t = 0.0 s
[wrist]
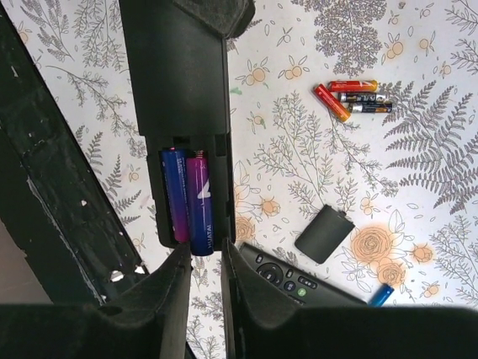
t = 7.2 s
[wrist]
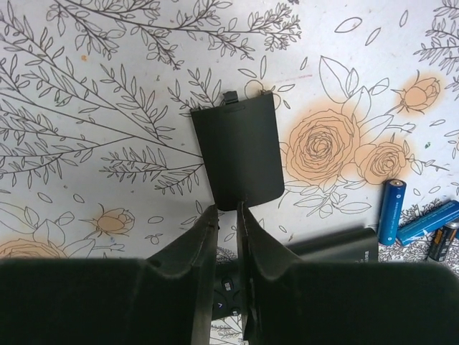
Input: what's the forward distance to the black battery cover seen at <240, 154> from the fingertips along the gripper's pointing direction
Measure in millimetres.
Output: about 13 mm
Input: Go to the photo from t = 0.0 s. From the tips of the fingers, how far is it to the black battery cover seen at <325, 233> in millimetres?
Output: about 234 mm
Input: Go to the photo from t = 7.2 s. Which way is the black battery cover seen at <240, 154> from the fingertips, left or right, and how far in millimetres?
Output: right: 7 mm
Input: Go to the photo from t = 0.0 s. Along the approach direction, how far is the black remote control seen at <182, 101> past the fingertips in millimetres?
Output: about 31 mm
